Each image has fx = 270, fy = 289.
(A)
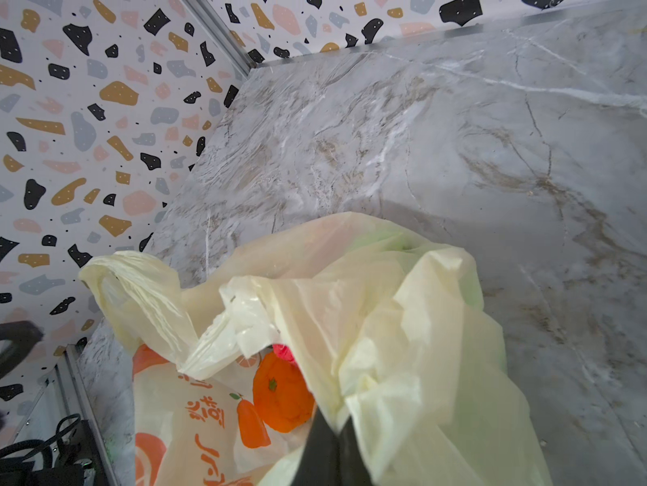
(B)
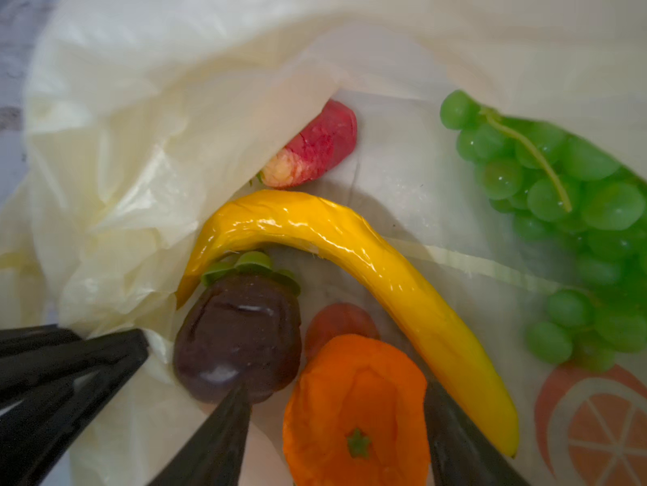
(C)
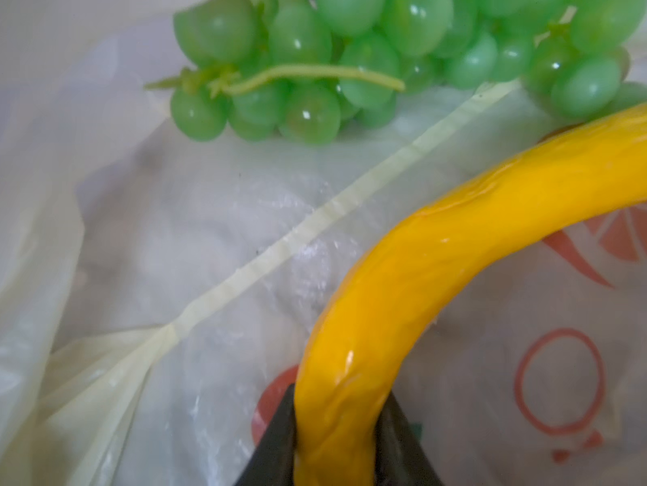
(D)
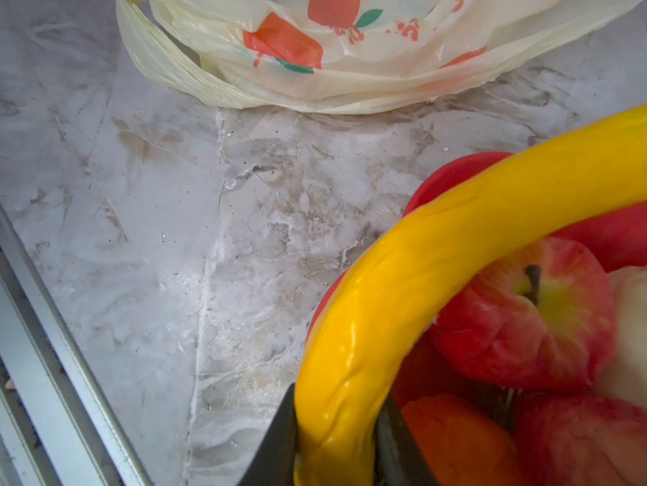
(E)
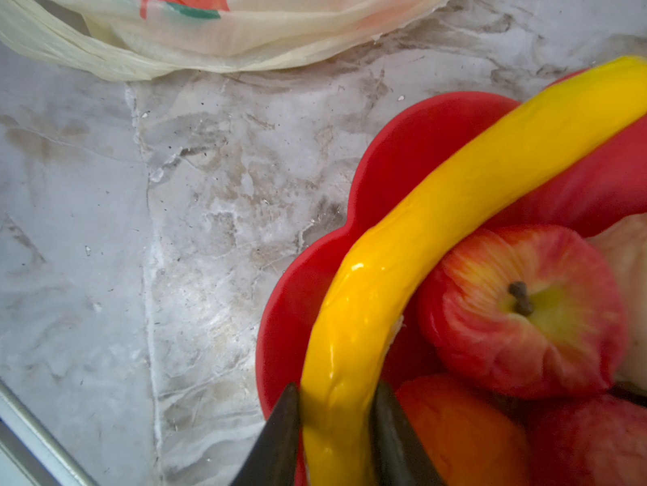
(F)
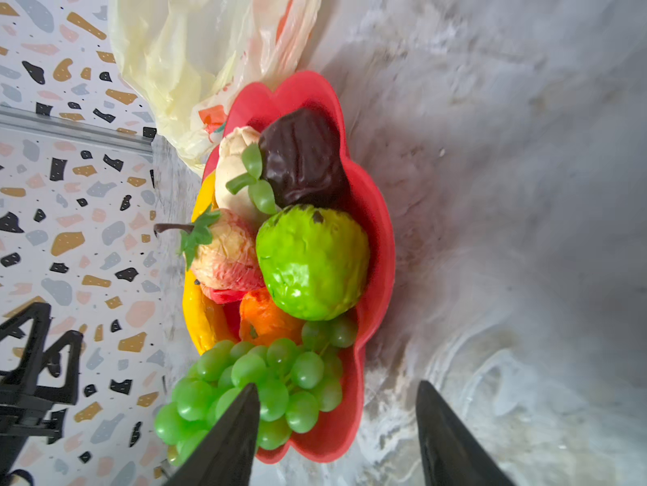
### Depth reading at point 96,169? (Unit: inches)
27.3 inches

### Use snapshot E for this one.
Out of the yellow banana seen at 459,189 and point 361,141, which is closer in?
the yellow banana seen at 459,189

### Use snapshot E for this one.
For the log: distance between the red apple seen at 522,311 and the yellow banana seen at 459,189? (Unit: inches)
1.7 inches

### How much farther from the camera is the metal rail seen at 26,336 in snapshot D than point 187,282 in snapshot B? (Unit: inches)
1.7 inches

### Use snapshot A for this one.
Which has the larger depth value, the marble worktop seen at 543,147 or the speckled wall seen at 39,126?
the speckled wall

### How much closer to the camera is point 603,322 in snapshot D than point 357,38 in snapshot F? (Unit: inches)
4.1 inches

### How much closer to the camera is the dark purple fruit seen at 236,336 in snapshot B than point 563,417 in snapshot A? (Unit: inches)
2.8 inches

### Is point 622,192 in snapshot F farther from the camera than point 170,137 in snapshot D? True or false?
false

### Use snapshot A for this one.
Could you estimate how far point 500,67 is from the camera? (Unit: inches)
12.1 inches

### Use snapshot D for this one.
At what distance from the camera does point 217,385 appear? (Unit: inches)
6.8 inches

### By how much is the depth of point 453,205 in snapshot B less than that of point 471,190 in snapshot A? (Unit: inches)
4.4 inches

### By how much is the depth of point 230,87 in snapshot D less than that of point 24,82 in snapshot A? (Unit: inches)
12.1 inches

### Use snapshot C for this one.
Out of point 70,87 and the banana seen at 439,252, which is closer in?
the banana seen at 439,252

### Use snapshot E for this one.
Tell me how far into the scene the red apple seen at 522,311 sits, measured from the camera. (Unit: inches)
3.5 inches

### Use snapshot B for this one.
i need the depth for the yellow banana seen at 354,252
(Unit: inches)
5.1 inches

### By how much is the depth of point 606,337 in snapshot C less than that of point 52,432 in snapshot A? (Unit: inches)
16.4 inches

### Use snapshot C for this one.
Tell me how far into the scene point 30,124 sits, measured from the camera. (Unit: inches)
6.0 inches

